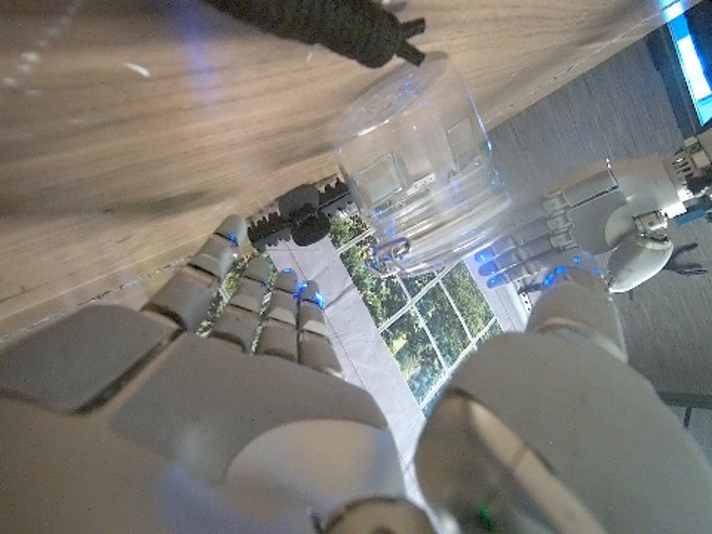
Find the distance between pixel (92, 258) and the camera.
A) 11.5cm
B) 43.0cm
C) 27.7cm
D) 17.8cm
D
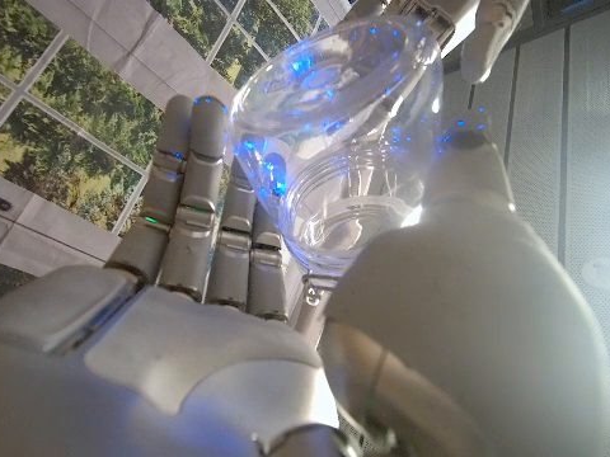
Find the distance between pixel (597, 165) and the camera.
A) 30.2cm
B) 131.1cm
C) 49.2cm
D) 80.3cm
B
